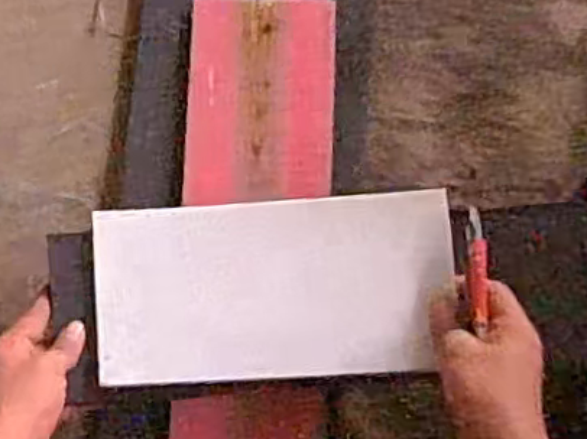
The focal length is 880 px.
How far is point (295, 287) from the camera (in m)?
0.662
